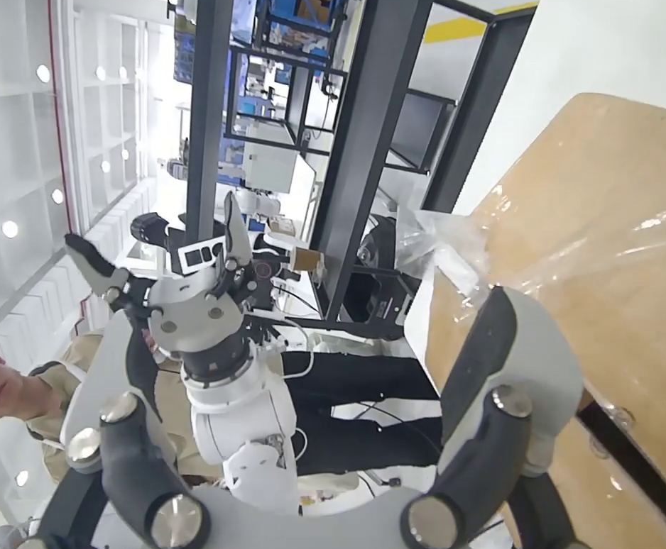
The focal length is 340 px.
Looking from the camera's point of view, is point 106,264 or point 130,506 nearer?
point 130,506

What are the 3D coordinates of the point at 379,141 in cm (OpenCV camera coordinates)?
(8.2, -24.2, 66.6)

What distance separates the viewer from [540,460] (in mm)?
79

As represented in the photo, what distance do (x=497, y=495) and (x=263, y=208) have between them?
181.4 cm

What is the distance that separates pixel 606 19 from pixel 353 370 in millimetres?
890

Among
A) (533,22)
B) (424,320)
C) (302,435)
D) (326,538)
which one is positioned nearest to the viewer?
(326,538)

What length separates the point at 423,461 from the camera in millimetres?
1020

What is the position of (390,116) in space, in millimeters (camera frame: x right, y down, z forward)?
(100, -283, 648)

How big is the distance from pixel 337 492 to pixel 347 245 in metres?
1.527

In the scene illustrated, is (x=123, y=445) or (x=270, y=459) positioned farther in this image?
(x=270, y=459)

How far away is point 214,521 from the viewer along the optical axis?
2.31 inches

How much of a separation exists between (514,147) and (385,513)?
529mm

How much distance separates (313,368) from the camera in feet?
3.168

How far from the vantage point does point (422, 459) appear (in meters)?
1.014

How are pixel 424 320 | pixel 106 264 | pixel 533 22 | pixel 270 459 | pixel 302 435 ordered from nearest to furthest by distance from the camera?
1. pixel 106 264
2. pixel 270 459
3. pixel 533 22
4. pixel 424 320
5. pixel 302 435

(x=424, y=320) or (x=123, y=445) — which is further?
(x=424, y=320)

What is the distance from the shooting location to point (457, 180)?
1.021 meters

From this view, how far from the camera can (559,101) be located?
0.418 metres

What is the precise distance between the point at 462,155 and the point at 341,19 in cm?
309.1

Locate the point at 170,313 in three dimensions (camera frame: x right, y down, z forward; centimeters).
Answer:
(-12.9, 3.5, 26.2)

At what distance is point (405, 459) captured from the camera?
0.998 metres

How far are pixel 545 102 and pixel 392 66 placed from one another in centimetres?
31.6

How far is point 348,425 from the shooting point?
0.965 meters
